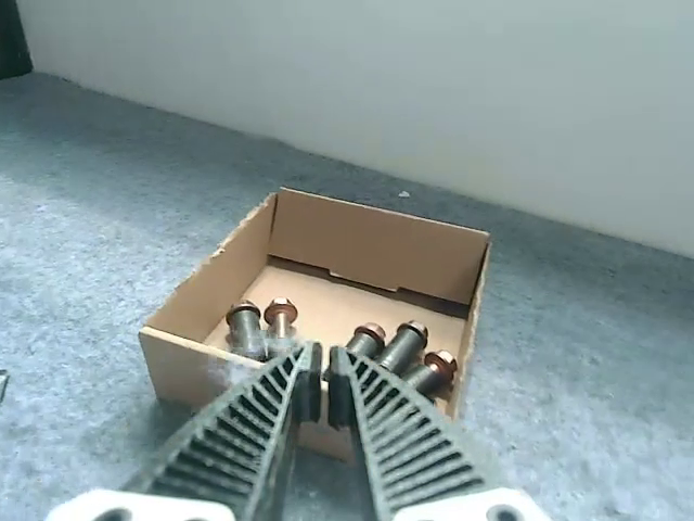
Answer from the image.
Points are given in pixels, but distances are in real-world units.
The point at (x=495, y=259) and the point at (x=349, y=411) are 11.8 inches apart.
In terms of distance to the camera, between the point at (x=343, y=376) and the point at (x=517, y=245) the larger belongs to the point at (x=517, y=245).
The camera sees the point at (x=235, y=112) at a depth of 21.5 inches.
The range from the camera to the point at (x=495, y=259) is 15.3 inches.
Ranking the point at (x=349, y=411) and the point at (x=143, y=299) by depth, the farther comes out as the point at (x=143, y=299).
